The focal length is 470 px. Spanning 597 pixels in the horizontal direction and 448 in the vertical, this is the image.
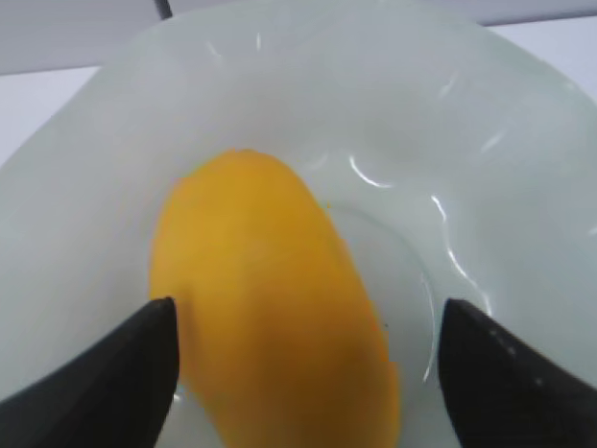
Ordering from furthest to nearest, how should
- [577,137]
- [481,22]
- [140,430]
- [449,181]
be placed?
[481,22] > [449,181] > [577,137] > [140,430]

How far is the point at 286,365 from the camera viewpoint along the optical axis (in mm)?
125

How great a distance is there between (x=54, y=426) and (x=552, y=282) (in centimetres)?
15.2

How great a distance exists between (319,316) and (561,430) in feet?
0.22

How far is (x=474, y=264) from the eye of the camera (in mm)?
184

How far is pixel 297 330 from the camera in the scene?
0.13 m

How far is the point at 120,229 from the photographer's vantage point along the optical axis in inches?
6.04

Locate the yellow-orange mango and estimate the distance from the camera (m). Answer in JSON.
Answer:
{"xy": [268, 310], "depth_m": 0.127}

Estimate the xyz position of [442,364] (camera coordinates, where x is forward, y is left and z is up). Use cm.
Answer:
(11.8, -3.5, -3.4)

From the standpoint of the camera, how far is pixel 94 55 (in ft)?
0.62

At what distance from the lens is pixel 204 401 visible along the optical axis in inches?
5.21

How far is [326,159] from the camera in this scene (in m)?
0.19

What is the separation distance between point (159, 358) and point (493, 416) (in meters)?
0.07

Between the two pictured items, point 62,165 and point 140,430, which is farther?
point 62,165

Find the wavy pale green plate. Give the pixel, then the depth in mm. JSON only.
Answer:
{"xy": [469, 137], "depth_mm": 165}

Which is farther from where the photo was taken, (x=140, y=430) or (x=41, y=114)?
(x=41, y=114)

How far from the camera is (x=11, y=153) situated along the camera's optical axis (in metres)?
0.19

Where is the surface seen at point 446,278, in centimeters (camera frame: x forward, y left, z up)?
(18.5, -5.8, -2.1)

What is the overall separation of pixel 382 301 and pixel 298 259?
0.192 feet
